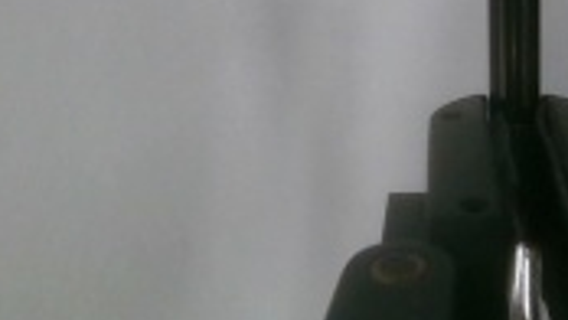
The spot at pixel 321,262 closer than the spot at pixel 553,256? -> no
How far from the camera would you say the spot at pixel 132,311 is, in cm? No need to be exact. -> The depth is 17 cm.
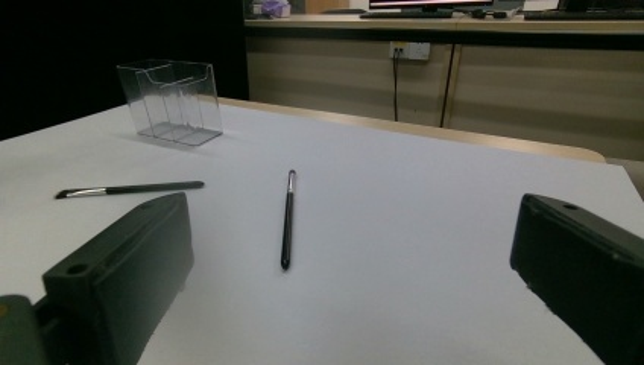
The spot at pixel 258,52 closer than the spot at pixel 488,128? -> no
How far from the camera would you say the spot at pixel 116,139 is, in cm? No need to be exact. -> The depth is 49 cm.
